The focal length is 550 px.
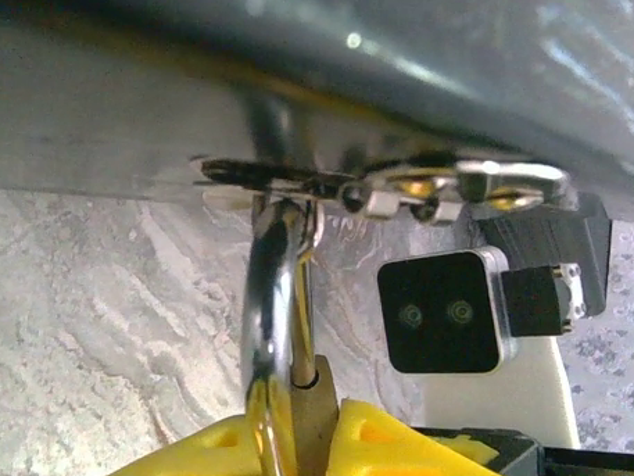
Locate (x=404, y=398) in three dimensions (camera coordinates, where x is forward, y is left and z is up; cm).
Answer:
(32.0, -5.0, -9.3)

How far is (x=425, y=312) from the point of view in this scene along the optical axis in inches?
7.07

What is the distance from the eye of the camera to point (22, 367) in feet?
0.381

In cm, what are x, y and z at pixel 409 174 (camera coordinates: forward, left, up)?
(7.0, -1.2, 0.8)

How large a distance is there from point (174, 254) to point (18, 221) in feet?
0.160

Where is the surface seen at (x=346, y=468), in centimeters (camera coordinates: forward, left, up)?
(7.0, -0.4, -3.0)

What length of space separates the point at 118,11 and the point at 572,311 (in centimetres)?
17.4

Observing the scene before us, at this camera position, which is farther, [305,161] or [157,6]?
[305,161]

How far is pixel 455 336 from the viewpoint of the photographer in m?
0.174

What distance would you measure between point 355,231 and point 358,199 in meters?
0.184

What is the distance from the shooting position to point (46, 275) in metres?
0.120

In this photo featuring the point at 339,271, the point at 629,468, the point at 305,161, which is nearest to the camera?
the point at 305,161

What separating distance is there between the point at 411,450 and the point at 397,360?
0.111m

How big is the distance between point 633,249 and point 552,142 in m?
0.819

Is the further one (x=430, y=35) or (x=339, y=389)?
(x=339, y=389)

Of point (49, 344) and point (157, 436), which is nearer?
point (49, 344)

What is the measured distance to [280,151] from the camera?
0.063 m

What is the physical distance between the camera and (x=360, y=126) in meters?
0.054

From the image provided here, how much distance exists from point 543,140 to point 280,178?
0.032m

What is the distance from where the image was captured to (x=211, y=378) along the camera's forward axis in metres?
0.173

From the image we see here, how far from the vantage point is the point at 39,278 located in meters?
0.119

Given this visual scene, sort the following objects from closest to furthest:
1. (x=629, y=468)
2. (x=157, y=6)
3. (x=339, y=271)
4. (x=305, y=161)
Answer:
(x=157, y=6) → (x=305, y=161) → (x=629, y=468) → (x=339, y=271)

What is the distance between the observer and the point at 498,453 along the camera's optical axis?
134 millimetres
